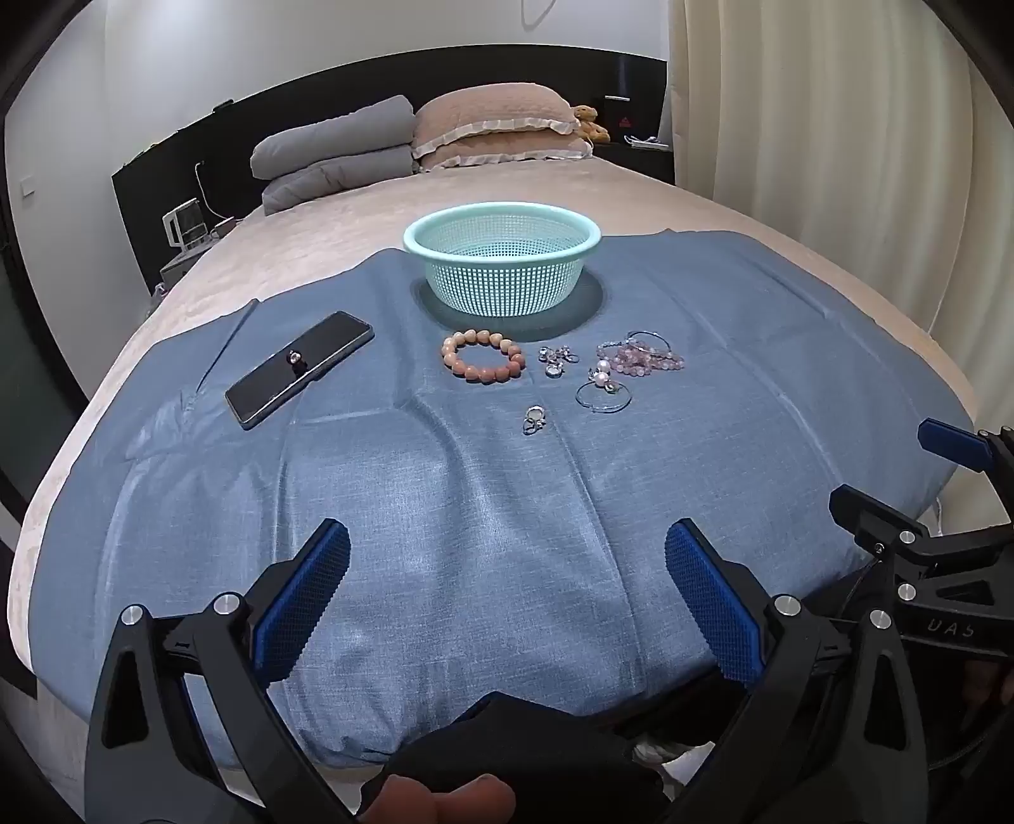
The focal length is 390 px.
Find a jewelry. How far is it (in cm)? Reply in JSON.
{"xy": [462, 338], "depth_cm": 34.4}
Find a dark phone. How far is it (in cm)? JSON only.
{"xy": [283, 376], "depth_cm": 32.7}
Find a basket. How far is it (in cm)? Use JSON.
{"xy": [494, 258], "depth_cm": 30.4}
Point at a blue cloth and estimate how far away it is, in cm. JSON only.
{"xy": [508, 565], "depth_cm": 20.4}
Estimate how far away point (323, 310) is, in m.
0.420
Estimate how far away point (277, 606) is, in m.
0.065
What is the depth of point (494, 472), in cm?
24.3
